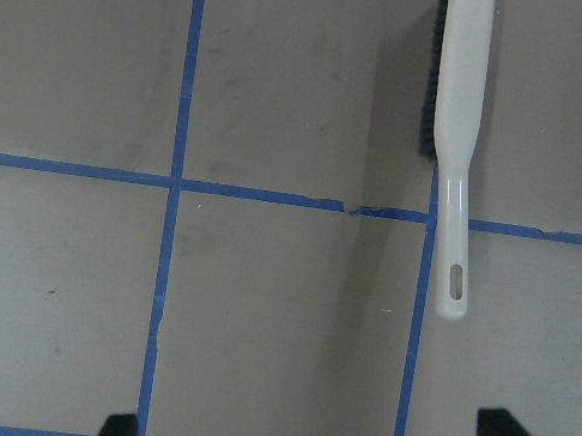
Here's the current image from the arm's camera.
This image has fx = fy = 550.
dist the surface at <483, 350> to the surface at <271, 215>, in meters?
0.240 m

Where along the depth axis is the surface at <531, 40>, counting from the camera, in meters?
0.526 m

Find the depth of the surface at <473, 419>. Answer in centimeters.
53.6 cm

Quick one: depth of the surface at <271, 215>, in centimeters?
50.2 cm

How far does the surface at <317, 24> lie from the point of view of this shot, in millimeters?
500 mm

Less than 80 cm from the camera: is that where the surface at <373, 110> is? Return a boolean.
true

